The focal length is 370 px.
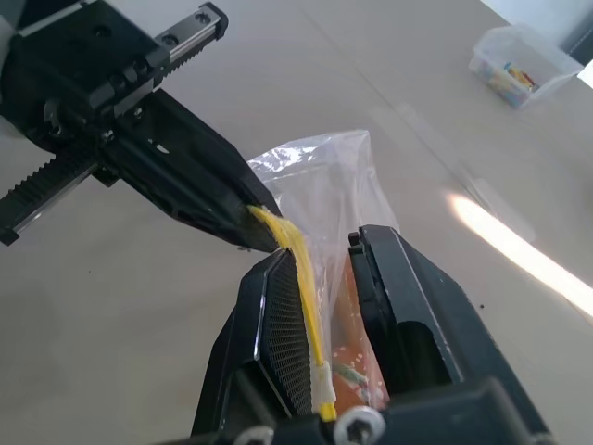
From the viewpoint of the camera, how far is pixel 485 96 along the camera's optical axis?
47.7cm

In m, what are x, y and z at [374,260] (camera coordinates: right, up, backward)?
(0.016, -0.007, -0.073)

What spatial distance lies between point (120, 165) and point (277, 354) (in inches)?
3.71

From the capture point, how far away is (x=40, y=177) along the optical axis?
120 mm

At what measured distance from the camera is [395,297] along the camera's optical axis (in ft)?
0.208

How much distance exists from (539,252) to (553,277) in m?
0.026

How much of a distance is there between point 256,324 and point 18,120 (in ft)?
0.364

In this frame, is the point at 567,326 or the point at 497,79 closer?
the point at 567,326

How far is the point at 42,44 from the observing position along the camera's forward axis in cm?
10.9

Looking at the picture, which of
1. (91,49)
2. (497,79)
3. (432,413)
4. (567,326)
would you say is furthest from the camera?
(497,79)

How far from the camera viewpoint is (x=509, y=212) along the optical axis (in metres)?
0.361

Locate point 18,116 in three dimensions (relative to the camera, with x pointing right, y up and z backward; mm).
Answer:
(-90, 35, -119)

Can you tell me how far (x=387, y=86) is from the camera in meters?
0.427

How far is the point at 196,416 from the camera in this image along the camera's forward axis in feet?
0.204

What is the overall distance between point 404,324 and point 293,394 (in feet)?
0.089

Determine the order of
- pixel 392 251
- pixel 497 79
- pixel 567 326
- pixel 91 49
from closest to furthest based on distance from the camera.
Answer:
1. pixel 392 251
2. pixel 91 49
3. pixel 567 326
4. pixel 497 79

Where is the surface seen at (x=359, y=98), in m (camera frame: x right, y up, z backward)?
(0.074, 0.137, -0.406)

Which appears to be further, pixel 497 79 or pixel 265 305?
pixel 497 79

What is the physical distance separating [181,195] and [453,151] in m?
0.341

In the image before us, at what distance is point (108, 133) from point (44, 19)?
0.037m

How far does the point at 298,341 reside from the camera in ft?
0.279

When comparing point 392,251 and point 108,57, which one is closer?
point 392,251

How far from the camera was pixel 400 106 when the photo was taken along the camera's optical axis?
411 mm
